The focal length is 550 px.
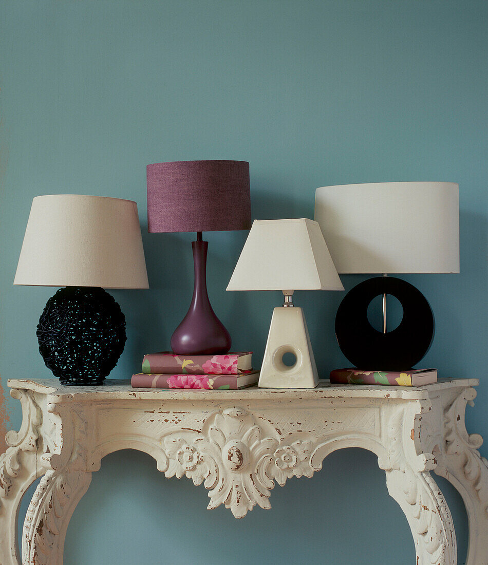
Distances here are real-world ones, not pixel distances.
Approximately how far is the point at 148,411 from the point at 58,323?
30 cm

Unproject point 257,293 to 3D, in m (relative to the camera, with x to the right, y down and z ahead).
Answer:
(0.04, 0.03, 1.46)

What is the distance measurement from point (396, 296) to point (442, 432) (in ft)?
1.09

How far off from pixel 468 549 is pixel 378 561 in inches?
8.8

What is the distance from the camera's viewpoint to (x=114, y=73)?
5.03 feet

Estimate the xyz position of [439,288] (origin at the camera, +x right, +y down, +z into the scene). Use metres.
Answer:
(0.50, 0.02, 1.42)

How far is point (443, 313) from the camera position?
4.66 ft

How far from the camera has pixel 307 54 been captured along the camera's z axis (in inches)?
58.1

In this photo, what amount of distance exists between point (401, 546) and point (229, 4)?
59.3 inches

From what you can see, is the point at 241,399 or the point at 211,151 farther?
the point at 211,151

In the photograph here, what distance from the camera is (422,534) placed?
1.12 meters

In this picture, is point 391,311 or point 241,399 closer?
point 241,399

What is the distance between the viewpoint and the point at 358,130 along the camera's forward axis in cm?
145

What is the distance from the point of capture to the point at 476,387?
1.41 metres

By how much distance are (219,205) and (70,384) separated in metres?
0.55

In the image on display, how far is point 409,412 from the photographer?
1.13 metres

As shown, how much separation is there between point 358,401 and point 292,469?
0.20 meters

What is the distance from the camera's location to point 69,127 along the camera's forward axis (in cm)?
154

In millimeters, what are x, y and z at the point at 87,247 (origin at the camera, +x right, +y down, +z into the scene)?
(-353, -79, 1248)

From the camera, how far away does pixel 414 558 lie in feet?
4.68
